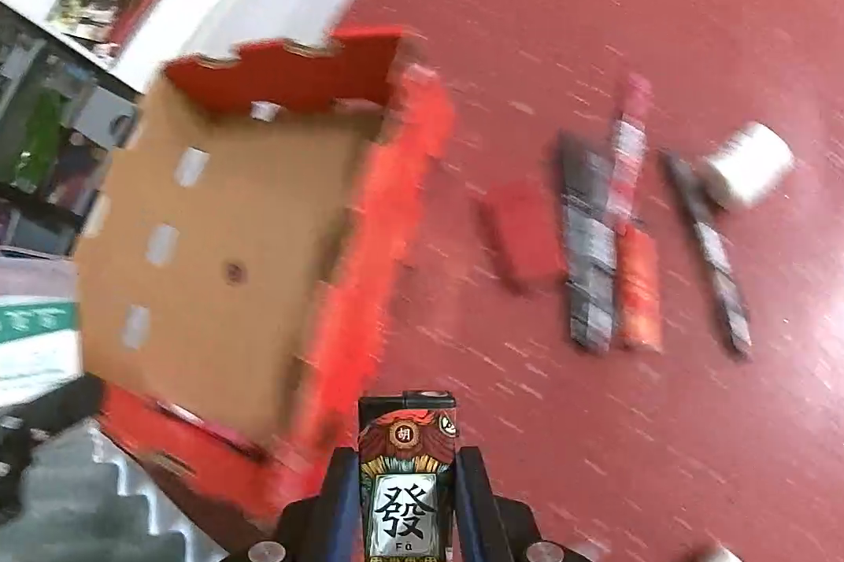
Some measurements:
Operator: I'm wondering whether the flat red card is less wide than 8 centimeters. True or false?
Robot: True
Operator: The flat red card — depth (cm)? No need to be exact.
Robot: 28 centimeters
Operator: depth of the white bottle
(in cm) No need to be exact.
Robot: 22 centimeters
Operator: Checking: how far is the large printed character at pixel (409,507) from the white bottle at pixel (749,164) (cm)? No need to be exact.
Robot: 27 centimeters
